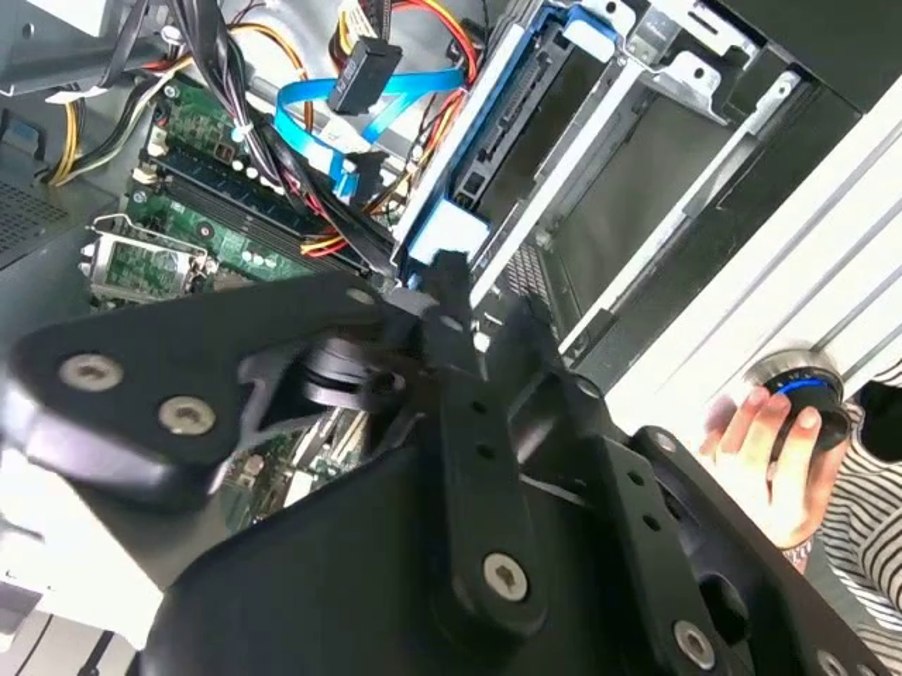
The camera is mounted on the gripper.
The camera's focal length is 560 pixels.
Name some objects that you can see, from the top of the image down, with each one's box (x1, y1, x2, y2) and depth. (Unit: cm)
1. multicolored wire bundle: [44, 0, 479, 273], 23.2 cm
2. black cable connector: [327, 37, 403, 115], 16.1 cm
3. blue flat cable: [275, 68, 464, 182], 23.2 cm
4. green motherboard: [86, 80, 323, 531], 36.0 cm

